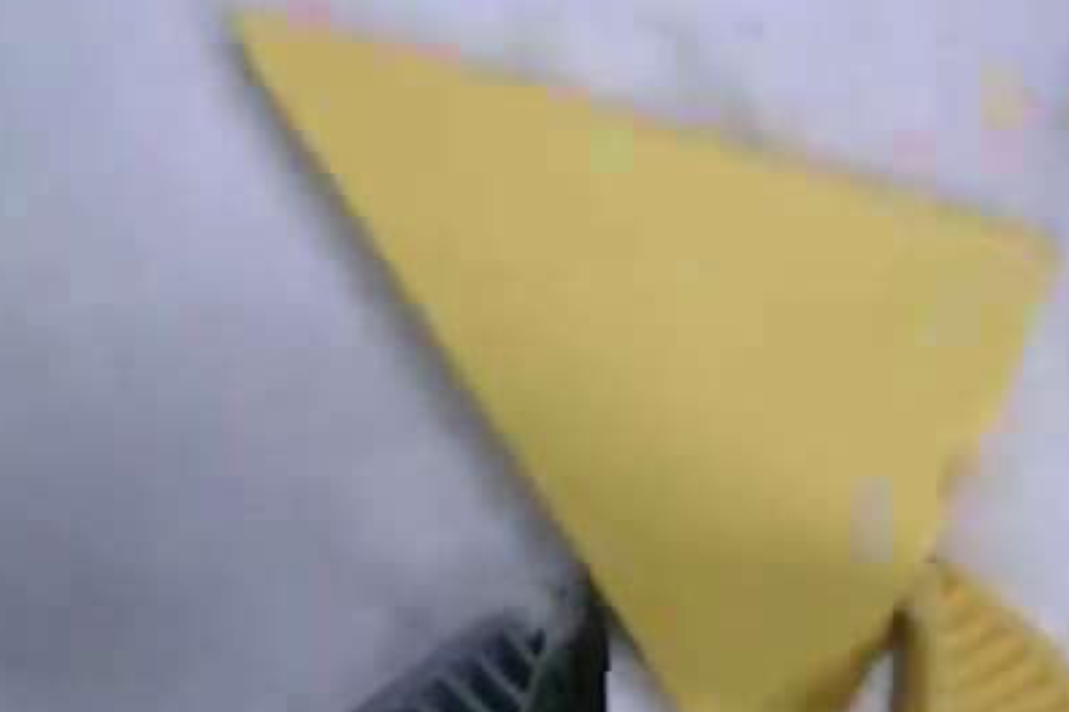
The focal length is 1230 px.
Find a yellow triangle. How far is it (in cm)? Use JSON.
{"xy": [740, 356], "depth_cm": 11.9}
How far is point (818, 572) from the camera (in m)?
0.128
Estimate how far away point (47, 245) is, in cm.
11.8
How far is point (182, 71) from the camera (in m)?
0.111
